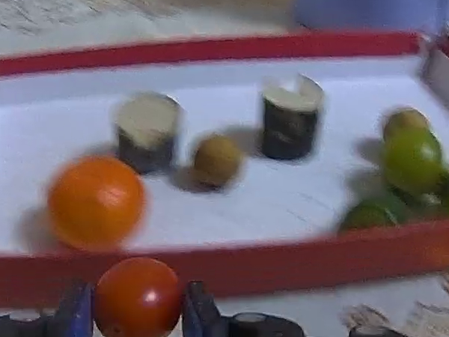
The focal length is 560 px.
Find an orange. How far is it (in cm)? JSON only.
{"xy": [94, 198], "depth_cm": 23.1}
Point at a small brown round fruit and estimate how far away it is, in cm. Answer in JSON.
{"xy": [219, 158], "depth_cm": 26.7}
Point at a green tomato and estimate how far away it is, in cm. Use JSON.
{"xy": [410, 161], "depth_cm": 24.7}
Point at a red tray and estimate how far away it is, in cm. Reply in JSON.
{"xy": [57, 96], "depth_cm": 36.8}
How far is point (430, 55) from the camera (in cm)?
35.9
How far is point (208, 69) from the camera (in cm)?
36.4
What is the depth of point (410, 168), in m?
0.247
